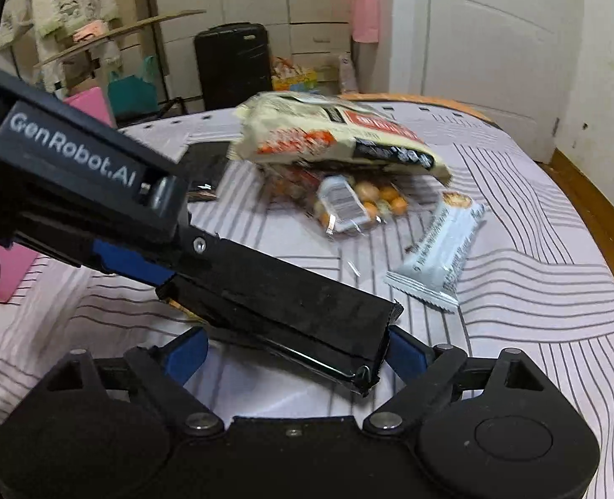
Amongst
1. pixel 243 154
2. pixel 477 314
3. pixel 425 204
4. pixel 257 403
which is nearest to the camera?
pixel 257 403

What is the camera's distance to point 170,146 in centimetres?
34.6

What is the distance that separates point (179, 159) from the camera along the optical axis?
0.295 metres

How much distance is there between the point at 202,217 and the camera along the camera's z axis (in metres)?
0.234

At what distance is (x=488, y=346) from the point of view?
13.9cm

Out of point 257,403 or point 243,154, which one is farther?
point 243,154

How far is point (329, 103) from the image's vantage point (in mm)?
238

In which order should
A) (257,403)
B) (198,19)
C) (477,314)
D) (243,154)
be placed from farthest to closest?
(198,19)
(243,154)
(477,314)
(257,403)

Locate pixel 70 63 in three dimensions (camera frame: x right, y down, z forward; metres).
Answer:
(-1.143, -0.939, 0.992)

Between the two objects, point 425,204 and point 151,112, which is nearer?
point 425,204

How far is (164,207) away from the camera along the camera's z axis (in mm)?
71

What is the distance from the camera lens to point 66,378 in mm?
62

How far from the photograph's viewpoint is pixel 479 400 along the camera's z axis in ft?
0.185

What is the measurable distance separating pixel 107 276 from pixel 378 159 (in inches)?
8.37

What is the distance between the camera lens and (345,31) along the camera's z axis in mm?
1378

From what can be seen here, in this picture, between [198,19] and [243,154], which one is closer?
[243,154]

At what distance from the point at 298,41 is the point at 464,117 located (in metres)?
1.385

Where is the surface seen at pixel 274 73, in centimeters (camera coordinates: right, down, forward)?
(-15.7, -92.1, 143.7)

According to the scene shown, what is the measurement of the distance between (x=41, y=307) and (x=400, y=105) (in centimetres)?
48.4

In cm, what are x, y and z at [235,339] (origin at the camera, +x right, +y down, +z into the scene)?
(-3.8, 4.7, 15.7)

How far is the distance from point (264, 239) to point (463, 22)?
1246mm

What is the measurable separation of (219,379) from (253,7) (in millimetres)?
1700

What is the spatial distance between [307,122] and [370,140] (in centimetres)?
4.3
